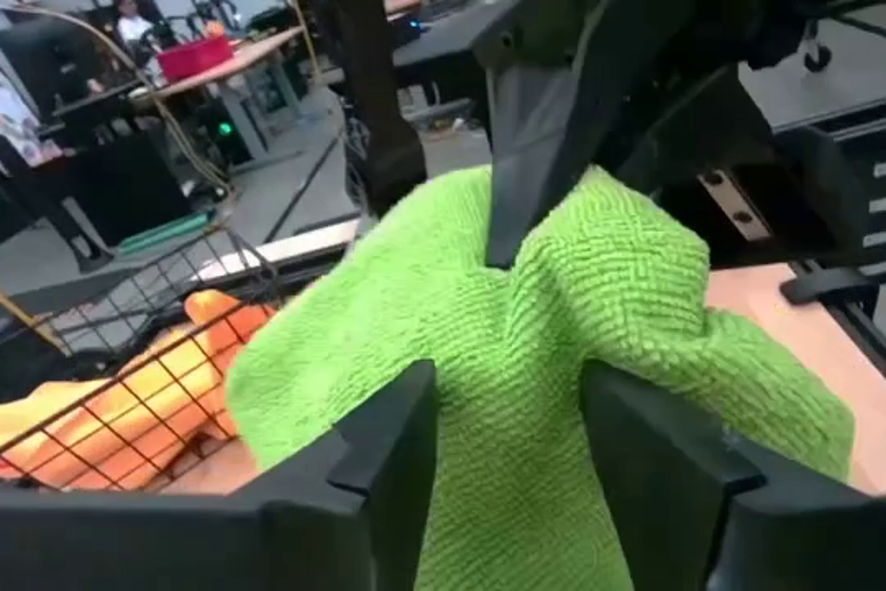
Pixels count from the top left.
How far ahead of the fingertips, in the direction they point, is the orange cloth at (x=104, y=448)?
About 257 mm
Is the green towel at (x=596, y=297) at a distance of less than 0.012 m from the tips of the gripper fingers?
No
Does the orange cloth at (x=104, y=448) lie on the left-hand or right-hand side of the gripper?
Left
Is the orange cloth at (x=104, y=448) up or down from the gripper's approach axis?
Down
